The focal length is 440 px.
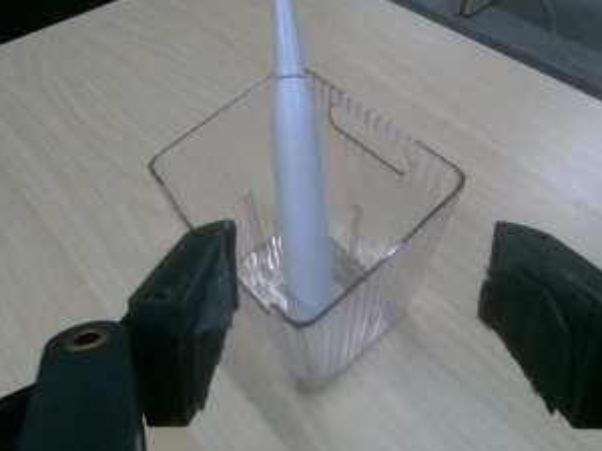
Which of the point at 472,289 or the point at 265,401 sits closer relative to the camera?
the point at 265,401

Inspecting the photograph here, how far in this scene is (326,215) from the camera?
0.707ft

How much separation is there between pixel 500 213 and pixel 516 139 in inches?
3.24

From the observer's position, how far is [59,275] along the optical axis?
290 millimetres

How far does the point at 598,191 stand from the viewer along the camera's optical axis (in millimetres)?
309

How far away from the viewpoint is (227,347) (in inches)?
10.09

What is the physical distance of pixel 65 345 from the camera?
64 mm

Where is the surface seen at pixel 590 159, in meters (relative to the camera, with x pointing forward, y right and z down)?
(0.329, 0.228, -0.052)

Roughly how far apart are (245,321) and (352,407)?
79 mm

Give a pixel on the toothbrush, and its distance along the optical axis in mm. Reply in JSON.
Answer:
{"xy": [299, 181], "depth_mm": 208}

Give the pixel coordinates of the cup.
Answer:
(400,229)

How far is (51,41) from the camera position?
1.493ft

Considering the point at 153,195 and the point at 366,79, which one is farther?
the point at 366,79

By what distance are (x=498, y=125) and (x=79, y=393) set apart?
0.372 meters

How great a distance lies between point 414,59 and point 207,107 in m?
0.201

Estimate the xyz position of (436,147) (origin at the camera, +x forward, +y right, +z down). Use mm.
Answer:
(343, 109, -63)

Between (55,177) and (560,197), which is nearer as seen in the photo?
(560,197)

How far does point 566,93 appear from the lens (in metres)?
0.377

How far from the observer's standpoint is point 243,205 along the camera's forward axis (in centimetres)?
25.7
